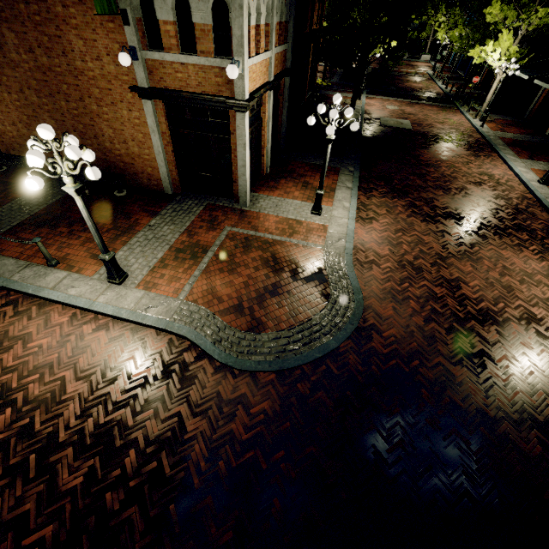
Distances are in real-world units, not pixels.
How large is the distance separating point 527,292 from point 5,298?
1391cm

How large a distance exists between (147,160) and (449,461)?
38.4 feet

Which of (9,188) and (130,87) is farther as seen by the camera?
(9,188)

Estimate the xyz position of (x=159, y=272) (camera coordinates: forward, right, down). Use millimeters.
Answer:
(7477, -3142, -58)

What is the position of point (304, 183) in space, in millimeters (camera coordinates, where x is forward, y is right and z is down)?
(11688, 1260, -3890)

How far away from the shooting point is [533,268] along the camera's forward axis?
8664 millimetres

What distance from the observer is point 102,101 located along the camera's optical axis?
28.8 ft

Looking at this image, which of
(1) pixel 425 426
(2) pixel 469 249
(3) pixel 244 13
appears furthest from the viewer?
(2) pixel 469 249

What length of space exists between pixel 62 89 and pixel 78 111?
65 centimetres

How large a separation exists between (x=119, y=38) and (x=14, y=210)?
21.0ft

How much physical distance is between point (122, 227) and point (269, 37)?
7.82 m

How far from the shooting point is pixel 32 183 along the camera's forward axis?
457cm

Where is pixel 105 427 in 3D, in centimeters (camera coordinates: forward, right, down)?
(486, -300, 271)

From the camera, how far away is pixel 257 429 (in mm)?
4969

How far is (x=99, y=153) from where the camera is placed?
10.1 metres

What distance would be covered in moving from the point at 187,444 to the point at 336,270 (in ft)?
18.0

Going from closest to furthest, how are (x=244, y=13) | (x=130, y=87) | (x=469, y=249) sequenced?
(x=244, y=13)
(x=130, y=87)
(x=469, y=249)

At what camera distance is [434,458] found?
479cm

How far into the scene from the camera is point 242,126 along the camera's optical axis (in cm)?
813

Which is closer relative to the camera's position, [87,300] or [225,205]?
[87,300]

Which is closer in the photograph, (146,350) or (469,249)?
(146,350)

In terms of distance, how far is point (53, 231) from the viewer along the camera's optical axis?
8492 mm

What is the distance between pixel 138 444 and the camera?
4703 mm
